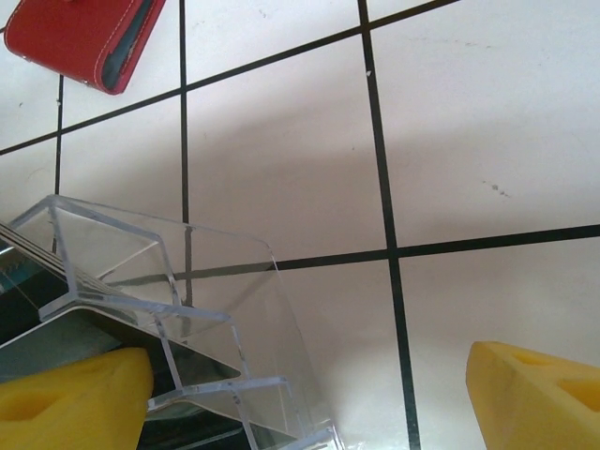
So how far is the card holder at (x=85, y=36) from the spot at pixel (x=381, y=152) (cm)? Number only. 18.5
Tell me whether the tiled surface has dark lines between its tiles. Yes, it does.
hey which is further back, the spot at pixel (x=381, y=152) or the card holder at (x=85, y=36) card holder at (x=85, y=36)
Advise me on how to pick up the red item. Grip it gently across its thickness.
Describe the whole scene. A clear plastic holder with flat items in it sits at the lower left on a surface of white tiles with dark grout lines. A red, wallet-like item with visible stitching lies at the upper left. Two yellow gripper fingers reach in from the bottom corners.
